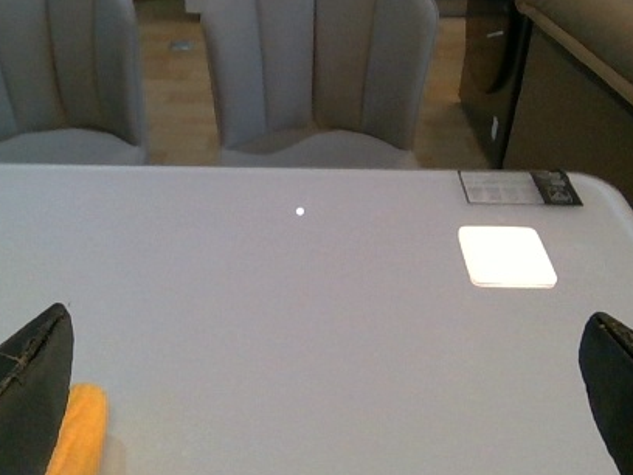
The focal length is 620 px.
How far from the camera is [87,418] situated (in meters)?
0.44

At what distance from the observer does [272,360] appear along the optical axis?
55.4cm

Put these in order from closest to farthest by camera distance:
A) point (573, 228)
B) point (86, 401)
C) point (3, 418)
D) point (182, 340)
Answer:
point (3, 418)
point (86, 401)
point (182, 340)
point (573, 228)

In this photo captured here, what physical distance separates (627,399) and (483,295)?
0.56 m

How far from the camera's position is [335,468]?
1.556 feet

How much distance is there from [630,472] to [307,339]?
1.611 ft

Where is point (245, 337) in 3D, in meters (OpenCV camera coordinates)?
(-0.066, 0.092, 0.575)

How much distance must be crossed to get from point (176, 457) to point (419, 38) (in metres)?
0.91

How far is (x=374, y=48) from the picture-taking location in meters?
1.21

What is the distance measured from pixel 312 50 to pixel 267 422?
0.93 meters

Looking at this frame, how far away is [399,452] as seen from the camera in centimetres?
48.8

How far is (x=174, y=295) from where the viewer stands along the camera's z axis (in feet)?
2.03

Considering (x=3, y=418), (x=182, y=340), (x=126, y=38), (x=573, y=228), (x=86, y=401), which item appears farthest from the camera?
(x=126, y=38)

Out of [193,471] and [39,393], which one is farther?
[193,471]

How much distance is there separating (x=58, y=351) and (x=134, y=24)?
4.113ft

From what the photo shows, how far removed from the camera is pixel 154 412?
49.8cm

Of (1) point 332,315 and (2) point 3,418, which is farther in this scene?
(1) point 332,315

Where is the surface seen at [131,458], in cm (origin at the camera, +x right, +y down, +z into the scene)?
(-13.8, 16.4, 46.2)

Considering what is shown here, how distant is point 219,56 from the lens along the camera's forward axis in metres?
1.19

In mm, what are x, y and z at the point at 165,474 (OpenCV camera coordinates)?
(-110, 172, 454)

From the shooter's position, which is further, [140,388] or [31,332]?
[140,388]

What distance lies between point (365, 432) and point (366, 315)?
13.2 centimetres

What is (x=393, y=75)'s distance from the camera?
1214 millimetres
